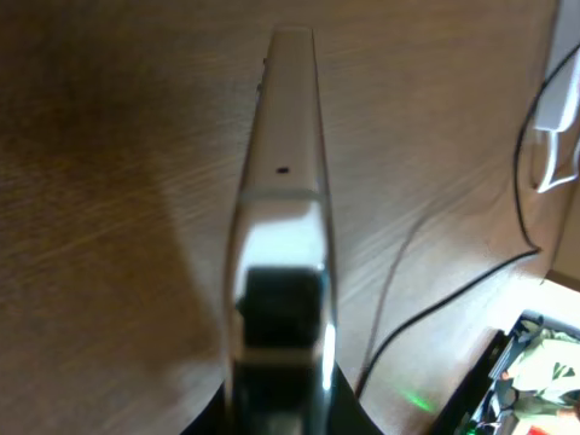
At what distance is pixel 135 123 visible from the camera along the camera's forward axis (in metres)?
0.114

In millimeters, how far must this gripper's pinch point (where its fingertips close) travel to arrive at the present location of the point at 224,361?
84

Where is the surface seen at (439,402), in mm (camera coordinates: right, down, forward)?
(176, 219, 458)

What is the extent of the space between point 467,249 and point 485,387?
286 mm

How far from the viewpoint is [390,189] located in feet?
0.756

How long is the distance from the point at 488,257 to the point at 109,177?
0.424 meters

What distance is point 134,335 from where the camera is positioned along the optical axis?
134mm

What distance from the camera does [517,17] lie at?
0.296 meters

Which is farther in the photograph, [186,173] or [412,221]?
[412,221]

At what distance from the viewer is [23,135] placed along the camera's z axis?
9.5cm

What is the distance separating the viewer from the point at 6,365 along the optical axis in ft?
0.353

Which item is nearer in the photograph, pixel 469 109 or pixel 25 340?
pixel 25 340

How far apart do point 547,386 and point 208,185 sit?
104.87 inches

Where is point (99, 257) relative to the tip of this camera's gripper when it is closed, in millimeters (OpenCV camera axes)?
(-57, -22, 22)

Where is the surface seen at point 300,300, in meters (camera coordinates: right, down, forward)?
(0.002, 0.013, 0.060)

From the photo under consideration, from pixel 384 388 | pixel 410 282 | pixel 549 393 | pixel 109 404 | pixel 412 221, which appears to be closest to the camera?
pixel 109 404

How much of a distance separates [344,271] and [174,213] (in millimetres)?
116

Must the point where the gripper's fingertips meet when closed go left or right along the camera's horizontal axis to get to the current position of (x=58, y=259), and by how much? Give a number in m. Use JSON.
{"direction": "left", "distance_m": 0.065}

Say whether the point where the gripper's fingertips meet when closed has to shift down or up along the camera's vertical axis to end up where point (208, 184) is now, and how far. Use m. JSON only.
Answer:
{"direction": "up", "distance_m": 0.046}

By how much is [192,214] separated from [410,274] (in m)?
0.197

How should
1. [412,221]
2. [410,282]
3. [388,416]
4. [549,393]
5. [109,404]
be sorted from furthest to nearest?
1. [549,393]
2. [388,416]
3. [410,282]
4. [412,221]
5. [109,404]

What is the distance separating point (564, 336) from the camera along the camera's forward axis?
2.134 metres

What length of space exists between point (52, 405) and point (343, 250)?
0.468 ft

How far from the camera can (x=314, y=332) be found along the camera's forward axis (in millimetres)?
61

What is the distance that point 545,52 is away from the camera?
1.205ft

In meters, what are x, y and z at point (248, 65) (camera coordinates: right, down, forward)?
(-0.014, -0.053, 0.136)

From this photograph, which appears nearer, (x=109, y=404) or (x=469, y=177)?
(x=109, y=404)
